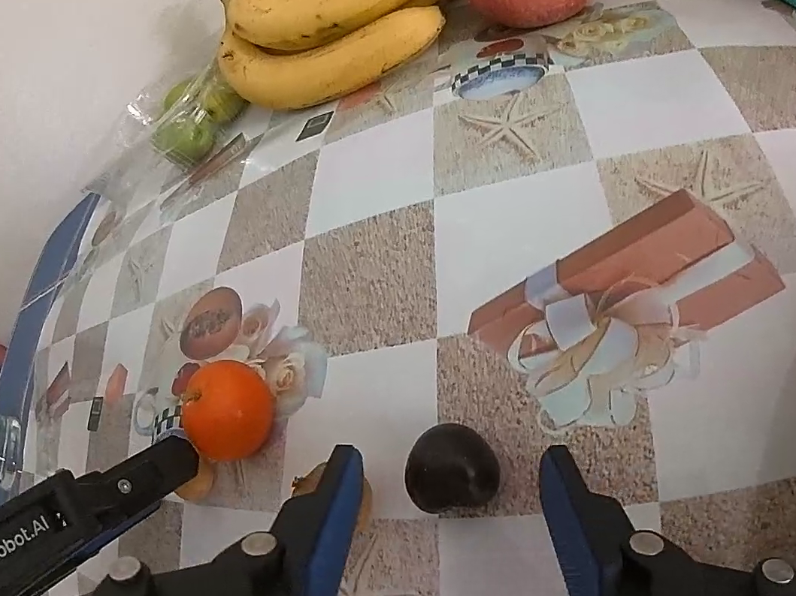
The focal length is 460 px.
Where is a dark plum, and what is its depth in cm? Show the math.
Position in the image: (453, 477)
Opposite edges: (404, 473), (498, 461)
Span in pixels = √((498 - 404)² + (473 - 461)²) = 95 px
Physical span ≈ 2.7 cm
Depth = focal length × physical span / span in pixels = 460 × 2.7 / 95 = 13.1 cm
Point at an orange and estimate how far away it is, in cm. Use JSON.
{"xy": [228, 399], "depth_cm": 15.4}
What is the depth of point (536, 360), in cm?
14.1
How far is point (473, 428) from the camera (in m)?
0.142
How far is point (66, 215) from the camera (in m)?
0.507
